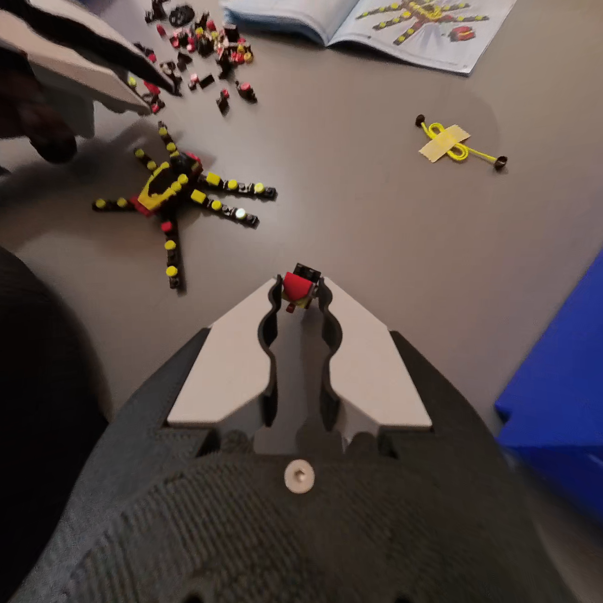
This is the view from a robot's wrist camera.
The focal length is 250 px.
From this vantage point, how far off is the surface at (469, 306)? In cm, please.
Somewhere near 15.6 cm.
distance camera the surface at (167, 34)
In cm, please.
Around 29.4 cm.
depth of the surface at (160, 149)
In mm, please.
Estimated at 244 mm.
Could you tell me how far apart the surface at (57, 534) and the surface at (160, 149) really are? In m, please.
The distance is about 0.289 m.
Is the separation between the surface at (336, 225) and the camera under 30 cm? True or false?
true
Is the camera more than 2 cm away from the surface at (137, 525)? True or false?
true
